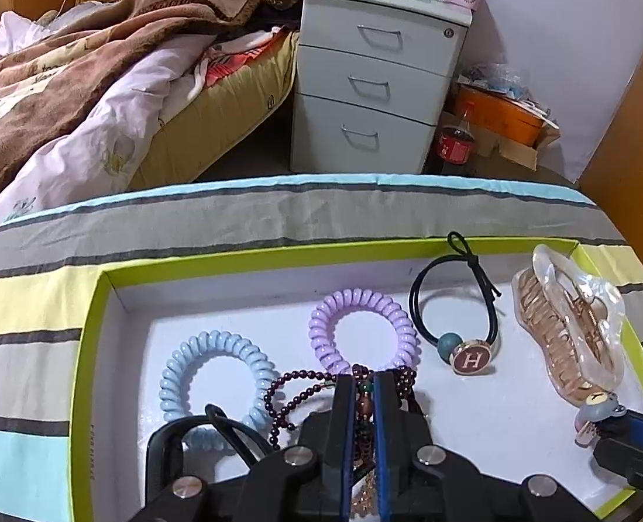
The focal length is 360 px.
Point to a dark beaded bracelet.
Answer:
[298,393]

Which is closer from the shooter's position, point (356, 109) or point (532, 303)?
point (532, 303)

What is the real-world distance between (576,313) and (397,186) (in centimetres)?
15.2

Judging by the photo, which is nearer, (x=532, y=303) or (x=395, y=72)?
(x=532, y=303)

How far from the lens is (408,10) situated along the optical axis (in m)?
0.64

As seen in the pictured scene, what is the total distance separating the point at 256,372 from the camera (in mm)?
150

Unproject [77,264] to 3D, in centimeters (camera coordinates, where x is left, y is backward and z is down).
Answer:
(15.3, -18.8, -0.1)

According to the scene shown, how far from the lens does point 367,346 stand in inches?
6.56

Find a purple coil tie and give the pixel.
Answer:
[326, 318]

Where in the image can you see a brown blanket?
(17, 112)

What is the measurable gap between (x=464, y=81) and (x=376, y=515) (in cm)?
118.6

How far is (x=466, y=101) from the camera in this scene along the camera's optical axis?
94.0 cm

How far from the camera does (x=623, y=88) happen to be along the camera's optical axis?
0.83m

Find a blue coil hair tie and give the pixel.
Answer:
(175,375)

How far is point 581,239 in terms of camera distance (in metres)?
0.25

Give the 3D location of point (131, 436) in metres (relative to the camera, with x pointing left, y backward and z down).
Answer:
(0.085, -0.128, 0.073)

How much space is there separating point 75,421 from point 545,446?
0.21 meters

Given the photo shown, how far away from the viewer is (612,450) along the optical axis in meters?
0.10

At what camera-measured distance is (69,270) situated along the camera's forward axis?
0.605 ft

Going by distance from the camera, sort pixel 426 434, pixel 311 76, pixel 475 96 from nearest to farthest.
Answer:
pixel 426 434 < pixel 311 76 < pixel 475 96

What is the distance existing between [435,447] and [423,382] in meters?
0.08
